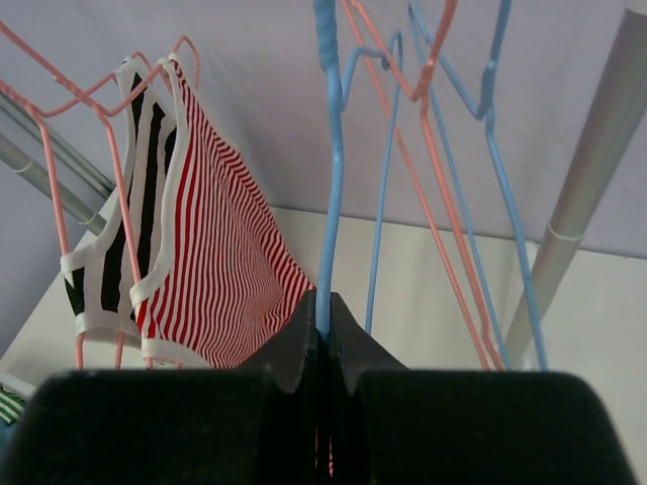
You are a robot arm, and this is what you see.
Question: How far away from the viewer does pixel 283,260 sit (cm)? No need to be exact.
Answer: about 59 centimetres

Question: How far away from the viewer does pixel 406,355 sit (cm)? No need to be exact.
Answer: about 57 centimetres

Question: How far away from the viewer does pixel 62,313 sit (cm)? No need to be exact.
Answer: about 74 centimetres

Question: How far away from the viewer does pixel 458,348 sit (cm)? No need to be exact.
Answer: about 56 centimetres

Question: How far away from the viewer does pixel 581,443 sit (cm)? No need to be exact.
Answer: about 3 centimetres

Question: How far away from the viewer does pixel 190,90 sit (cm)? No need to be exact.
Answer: about 41 centimetres

